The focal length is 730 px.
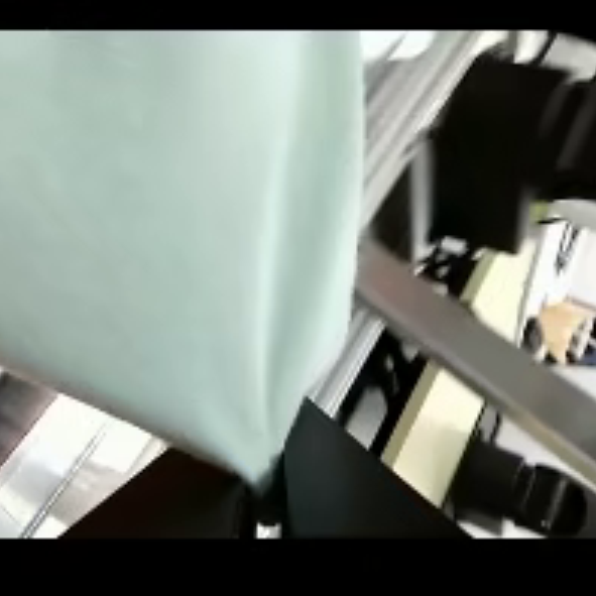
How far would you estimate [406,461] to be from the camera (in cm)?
70.2

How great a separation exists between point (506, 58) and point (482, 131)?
62mm

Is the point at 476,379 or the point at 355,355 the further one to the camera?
the point at 355,355

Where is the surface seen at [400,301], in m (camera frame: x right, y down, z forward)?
(0.057, 0.002, 0.408)

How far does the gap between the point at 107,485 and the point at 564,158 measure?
35.4cm

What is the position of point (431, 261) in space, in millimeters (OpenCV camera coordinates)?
(112, -31, 620)

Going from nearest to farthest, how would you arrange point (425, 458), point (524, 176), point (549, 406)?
point (549, 406)
point (524, 176)
point (425, 458)

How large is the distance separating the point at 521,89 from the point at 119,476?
358 mm

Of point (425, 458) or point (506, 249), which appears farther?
point (425, 458)

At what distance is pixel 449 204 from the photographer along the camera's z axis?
0.552m

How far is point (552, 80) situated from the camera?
49.1 centimetres

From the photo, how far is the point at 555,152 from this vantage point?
0.488m

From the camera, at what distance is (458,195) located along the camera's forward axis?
539 mm

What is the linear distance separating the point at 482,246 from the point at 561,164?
10.2 cm

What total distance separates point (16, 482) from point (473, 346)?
23.6cm

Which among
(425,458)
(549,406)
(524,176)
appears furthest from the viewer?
(425,458)

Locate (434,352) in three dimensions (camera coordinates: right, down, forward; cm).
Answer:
(7.2, 2.9, 38.9)

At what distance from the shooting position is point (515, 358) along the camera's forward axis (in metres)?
0.387

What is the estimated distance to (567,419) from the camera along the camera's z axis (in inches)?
14.17

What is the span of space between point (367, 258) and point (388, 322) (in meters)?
0.046

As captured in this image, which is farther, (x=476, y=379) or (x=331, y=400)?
(x=331, y=400)

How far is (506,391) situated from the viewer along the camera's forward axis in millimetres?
370

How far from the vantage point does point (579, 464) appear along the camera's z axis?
347 millimetres
